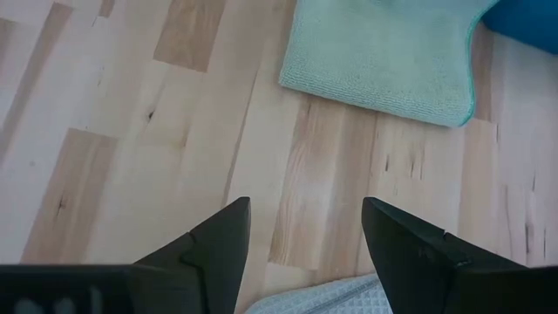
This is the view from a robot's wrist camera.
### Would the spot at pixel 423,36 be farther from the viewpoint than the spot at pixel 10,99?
yes

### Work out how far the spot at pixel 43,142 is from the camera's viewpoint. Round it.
0.22 metres

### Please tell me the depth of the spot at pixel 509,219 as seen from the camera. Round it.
0.28 metres

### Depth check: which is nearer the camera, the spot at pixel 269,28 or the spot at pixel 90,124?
the spot at pixel 90,124

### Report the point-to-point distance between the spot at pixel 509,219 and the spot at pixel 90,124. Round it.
0.39 metres

